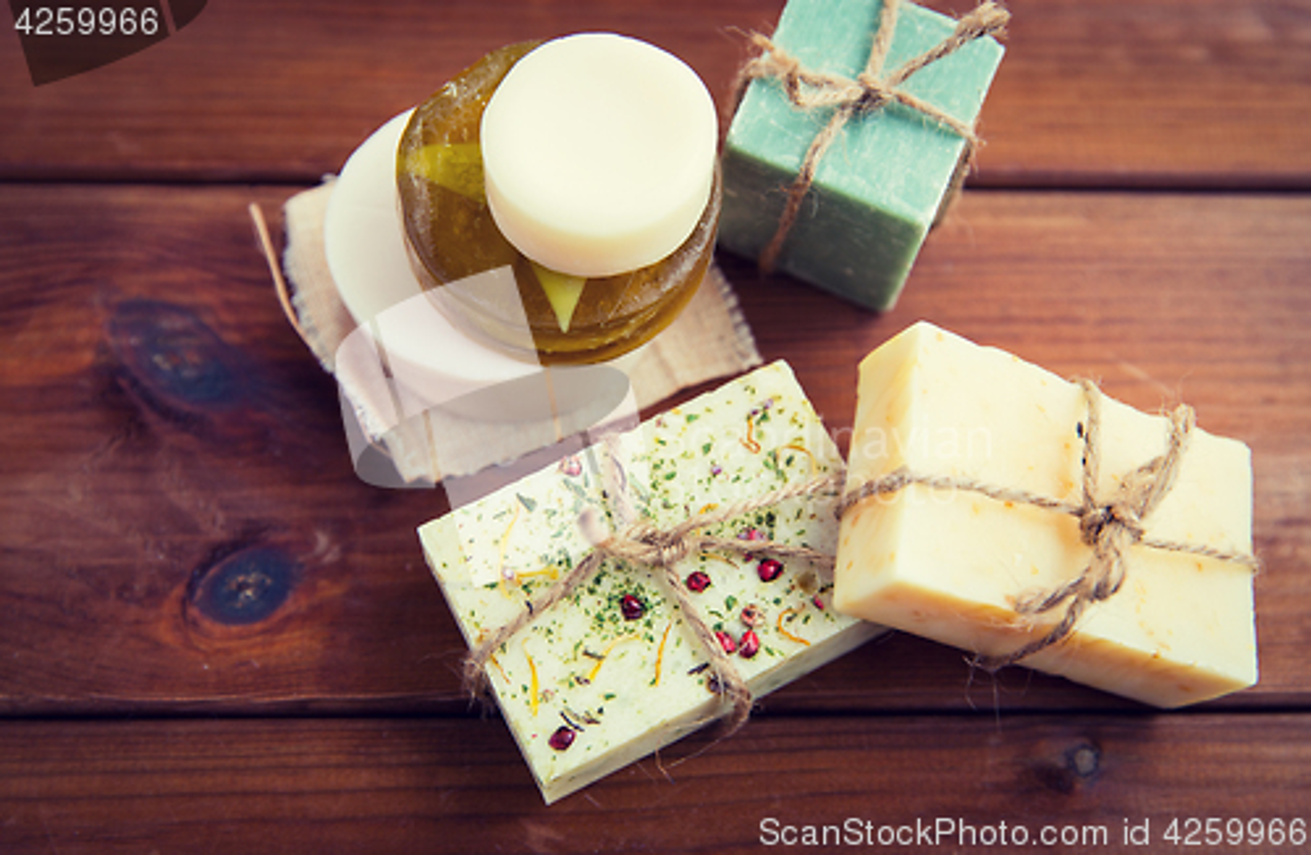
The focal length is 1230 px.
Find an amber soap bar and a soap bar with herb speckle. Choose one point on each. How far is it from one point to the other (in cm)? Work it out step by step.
Amber soap bar: pixel (1031, 544), depth ~ 22.8 cm
Soap bar with herb speckle: pixel (625, 609), depth ~ 23.5 cm
Gap across the image ~ 7.7 cm
Depth gap = 23.5 - 22.8 = 0.7 cm
Straight-line distance = sqrt(gap across the image**2 + depth gap**2) = sqrt(7.7**2 + 0.7**2) = 7.7 cm
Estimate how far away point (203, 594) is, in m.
0.262
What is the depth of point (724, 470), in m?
0.245
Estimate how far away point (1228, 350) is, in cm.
28.8
